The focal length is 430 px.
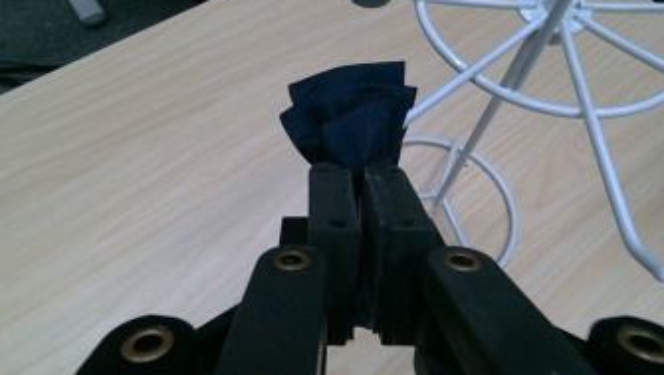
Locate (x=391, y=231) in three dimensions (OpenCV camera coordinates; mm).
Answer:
(11, 8, 82)

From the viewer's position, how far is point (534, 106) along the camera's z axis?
0.455ft

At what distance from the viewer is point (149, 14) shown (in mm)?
1230

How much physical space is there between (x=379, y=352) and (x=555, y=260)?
15.7 cm

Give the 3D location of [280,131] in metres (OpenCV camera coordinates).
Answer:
(-0.044, -0.048, 0.371)

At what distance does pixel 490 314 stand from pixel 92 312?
1.007ft

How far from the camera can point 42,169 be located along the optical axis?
1.119ft

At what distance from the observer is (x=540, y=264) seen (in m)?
0.332

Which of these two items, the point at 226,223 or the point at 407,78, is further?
the point at 407,78

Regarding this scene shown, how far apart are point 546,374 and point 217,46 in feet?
1.357

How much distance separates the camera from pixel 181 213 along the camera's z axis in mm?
332

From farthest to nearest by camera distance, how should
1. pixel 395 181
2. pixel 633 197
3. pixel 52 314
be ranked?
pixel 633 197 → pixel 52 314 → pixel 395 181

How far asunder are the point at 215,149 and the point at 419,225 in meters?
0.301

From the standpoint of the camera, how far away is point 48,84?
379 millimetres

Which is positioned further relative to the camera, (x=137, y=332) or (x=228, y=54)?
(x=228, y=54)

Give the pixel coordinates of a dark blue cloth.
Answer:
[351,116]

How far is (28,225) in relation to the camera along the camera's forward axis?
31.9 cm

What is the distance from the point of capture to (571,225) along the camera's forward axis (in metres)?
0.350
